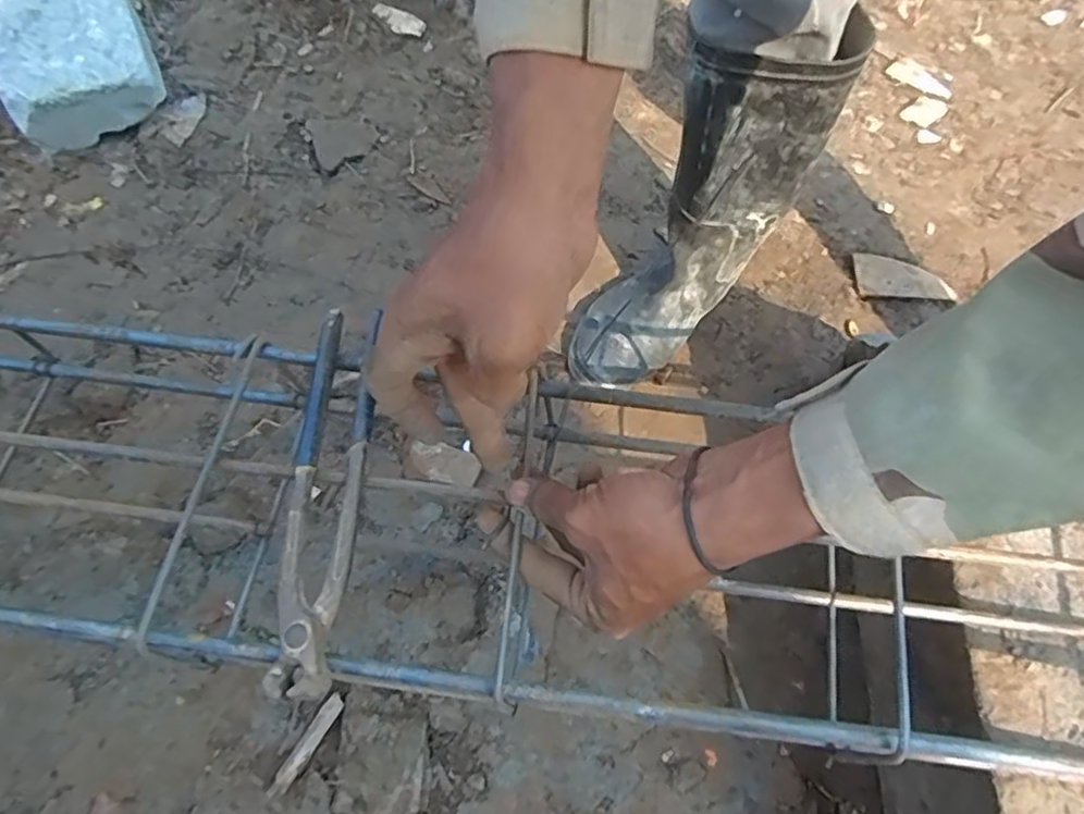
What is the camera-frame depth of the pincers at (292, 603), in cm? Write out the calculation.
Edges: (327, 344), (275, 698)
Actual span across the view ≈ 20.2 cm
Apparent span = √((327 − 275)² + (698 − 344)²) = 358 px
Focal length ≈ 670 px
Distance = focal length × actual span / apparent span = 670 × 20.2 / 358 = 37.8 cm
